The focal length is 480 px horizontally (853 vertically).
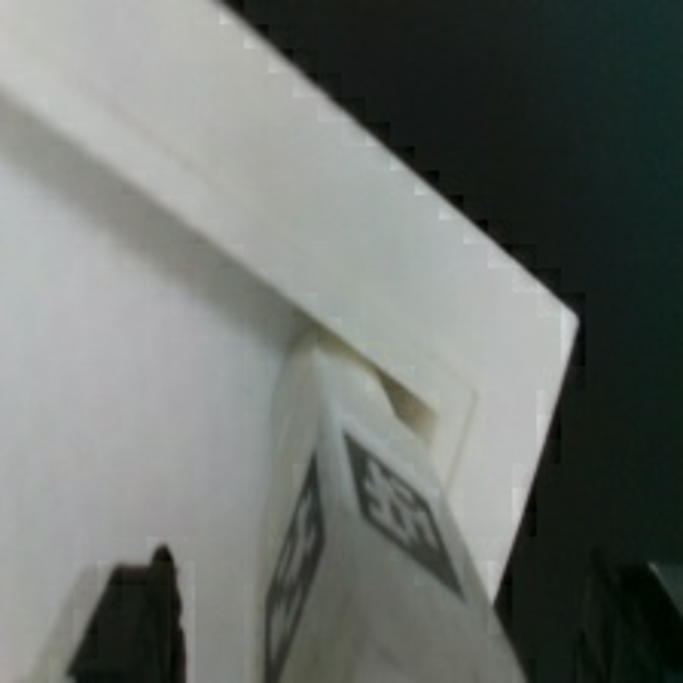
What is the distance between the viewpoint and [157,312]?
134 millimetres

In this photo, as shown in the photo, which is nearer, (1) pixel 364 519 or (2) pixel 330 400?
(1) pixel 364 519

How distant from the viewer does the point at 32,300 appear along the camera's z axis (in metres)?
0.129

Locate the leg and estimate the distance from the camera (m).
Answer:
(367, 504), 0.080 m

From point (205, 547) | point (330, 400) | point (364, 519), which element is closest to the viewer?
point (364, 519)

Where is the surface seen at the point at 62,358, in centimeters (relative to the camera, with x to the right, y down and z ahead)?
(-7.7, 0.3, 13.2)

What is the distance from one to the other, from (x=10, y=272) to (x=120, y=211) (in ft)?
0.098

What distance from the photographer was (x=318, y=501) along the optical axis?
7.2 centimetres

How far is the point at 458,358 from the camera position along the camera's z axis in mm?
120

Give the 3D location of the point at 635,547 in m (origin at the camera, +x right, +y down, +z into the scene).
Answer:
(0.102, 0.042, 0.171)

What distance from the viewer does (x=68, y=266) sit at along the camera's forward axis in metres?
0.129

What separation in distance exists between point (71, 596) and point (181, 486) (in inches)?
1.44

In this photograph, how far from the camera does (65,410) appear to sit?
134 millimetres

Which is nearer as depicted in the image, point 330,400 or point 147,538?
point 330,400

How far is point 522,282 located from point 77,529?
0.128m

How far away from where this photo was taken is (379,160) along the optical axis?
11.0cm

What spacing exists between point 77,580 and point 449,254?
118 mm

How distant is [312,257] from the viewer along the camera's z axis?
0.365 ft
